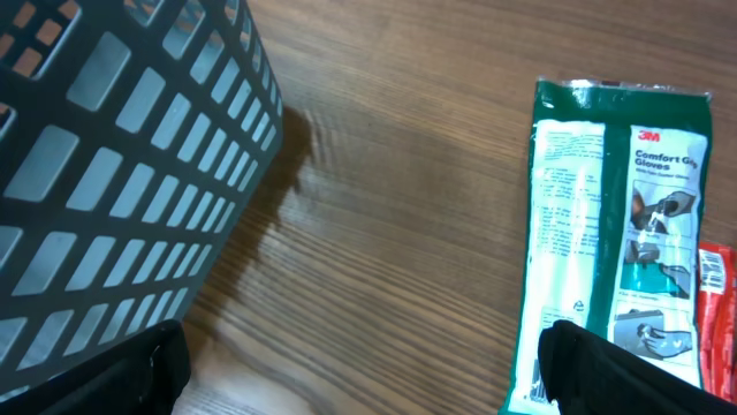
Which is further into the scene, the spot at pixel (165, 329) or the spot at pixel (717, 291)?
The spot at pixel (717, 291).

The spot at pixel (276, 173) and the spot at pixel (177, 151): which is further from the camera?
The spot at pixel (276, 173).

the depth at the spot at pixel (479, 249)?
31.3 cm.

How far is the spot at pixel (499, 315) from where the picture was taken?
30.2 cm.

